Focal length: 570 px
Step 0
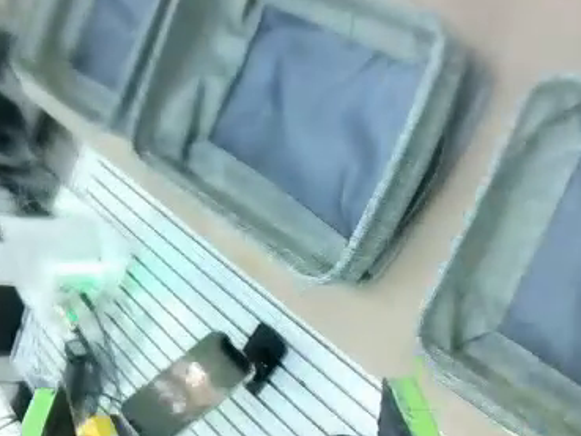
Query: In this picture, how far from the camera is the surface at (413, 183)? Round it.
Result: Depth: 42 cm.
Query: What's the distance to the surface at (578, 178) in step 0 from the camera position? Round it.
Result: I'd say 40 cm.
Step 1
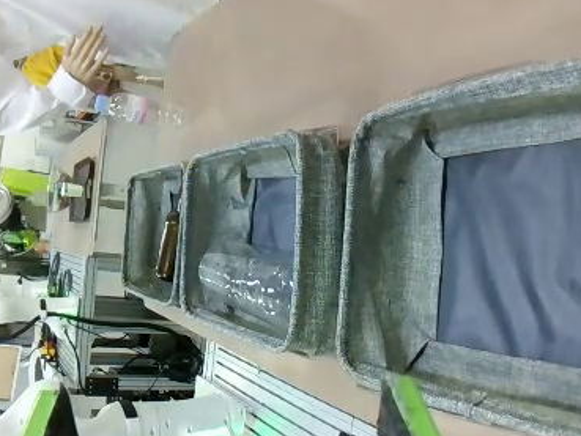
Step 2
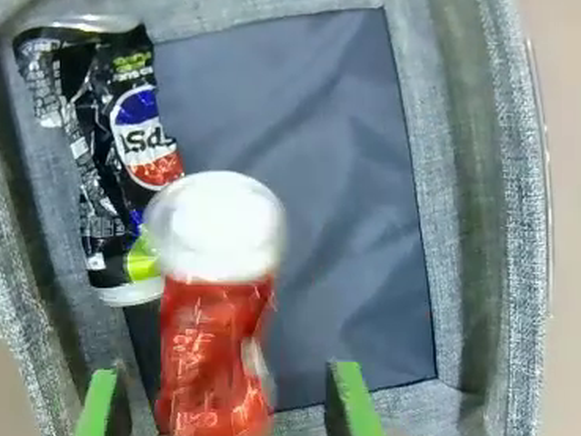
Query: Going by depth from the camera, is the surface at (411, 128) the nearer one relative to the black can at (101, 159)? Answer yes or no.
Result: no
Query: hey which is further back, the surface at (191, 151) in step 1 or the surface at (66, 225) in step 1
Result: the surface at (66, 225) in step 1
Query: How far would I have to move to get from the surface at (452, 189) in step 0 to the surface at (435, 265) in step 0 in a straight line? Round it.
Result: Best guess: 6 cm.
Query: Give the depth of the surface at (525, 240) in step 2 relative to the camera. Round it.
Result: Close to 23 cm.
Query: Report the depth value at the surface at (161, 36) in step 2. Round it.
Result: Close to 26 cm.
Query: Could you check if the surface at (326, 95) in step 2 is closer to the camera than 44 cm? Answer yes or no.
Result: yes
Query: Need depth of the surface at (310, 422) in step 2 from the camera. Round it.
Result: 30 cm from the camera.
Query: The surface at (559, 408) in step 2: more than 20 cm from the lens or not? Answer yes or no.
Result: yes
